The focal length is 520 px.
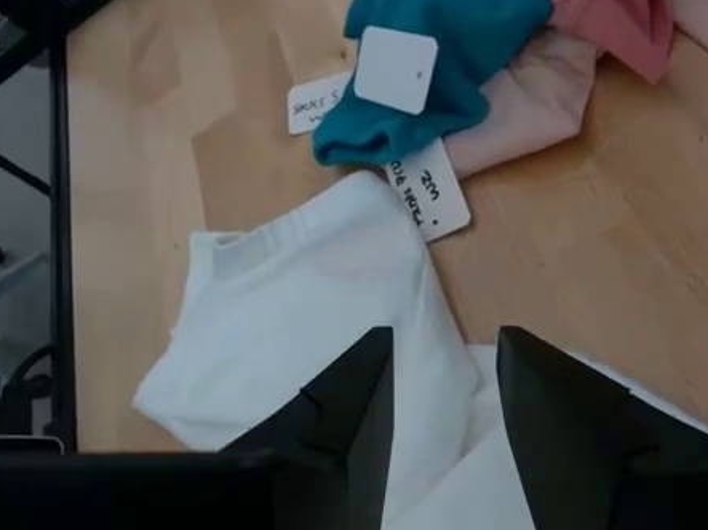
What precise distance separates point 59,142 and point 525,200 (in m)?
0.410

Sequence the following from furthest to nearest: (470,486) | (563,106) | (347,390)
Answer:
(563,106) > (470,486) > (347,390)

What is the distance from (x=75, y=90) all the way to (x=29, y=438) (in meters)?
0.322

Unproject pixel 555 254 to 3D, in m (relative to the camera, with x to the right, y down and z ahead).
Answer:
(0.093, -0.005, 0.233)

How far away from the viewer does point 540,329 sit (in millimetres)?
224

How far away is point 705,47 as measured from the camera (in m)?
0.233

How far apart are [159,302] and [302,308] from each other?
133mm

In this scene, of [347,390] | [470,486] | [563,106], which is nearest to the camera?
[347,390]

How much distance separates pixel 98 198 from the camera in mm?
411

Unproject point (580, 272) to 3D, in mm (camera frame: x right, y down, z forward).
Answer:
(102, 3, 225)

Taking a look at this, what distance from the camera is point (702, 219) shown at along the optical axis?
208mm

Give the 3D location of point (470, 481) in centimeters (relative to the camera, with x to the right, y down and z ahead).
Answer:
(4.7, 8.7, 20.5)

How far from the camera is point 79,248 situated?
1.312 ft

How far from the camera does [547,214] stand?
0.241 meters

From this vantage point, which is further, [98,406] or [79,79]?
[79,79]

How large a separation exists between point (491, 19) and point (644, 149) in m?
0.094

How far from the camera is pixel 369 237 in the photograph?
0.257 metres

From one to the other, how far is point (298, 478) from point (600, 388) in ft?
0.169

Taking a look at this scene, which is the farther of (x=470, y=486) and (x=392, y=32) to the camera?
(x=392, y=32)

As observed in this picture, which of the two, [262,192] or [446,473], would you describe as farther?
[262,192]

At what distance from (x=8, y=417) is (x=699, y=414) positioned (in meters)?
0.353

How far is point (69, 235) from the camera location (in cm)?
41.3

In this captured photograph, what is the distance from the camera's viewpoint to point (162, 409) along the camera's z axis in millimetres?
279
